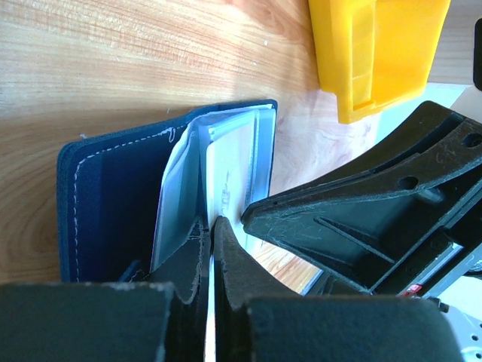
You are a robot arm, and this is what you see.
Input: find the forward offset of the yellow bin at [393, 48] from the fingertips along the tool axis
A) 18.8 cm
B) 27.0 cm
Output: A
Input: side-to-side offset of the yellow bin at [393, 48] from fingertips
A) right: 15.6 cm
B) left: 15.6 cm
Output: A
